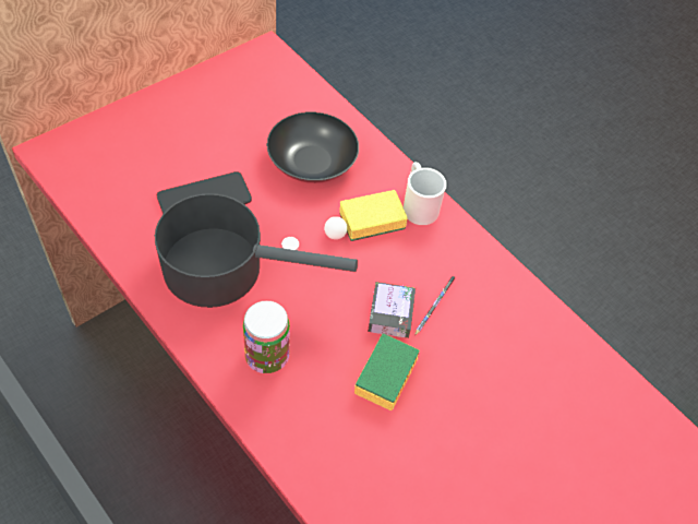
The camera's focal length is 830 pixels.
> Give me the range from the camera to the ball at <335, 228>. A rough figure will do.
5 feet.
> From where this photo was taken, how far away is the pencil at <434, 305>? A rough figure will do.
I'd estimate 5 feet.
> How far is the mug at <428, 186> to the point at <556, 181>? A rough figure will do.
Straight line: 3 feet.
